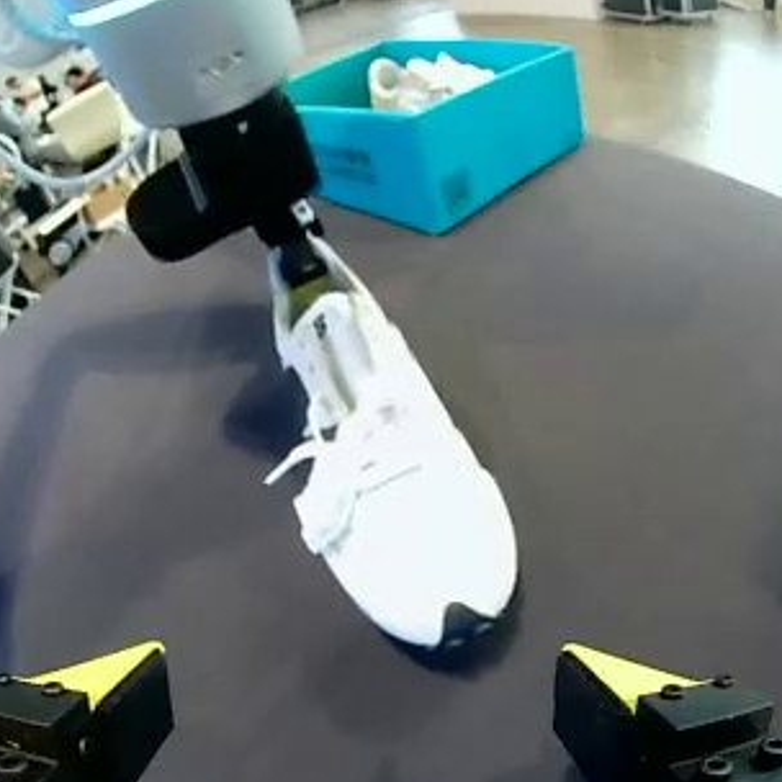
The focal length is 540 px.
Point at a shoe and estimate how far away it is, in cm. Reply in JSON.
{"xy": [400, 508], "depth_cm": 26.7}
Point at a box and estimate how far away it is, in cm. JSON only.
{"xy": [423, 171], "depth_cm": 47.7}
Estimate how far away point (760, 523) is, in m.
0.277
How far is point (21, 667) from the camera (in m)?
0.369
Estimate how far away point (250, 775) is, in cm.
28.1
